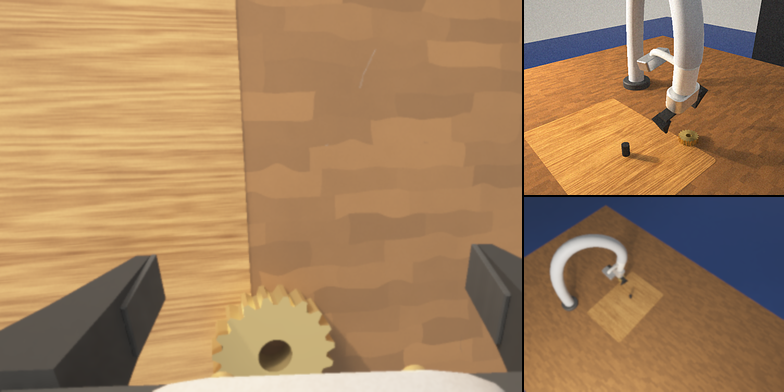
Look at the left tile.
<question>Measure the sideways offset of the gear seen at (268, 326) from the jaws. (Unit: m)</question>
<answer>Roughly 0.017 metres left for the gear seen at (268, 326).</answer>
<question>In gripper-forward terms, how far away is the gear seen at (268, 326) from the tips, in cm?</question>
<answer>Something like 1.1 centimetres.</answer>
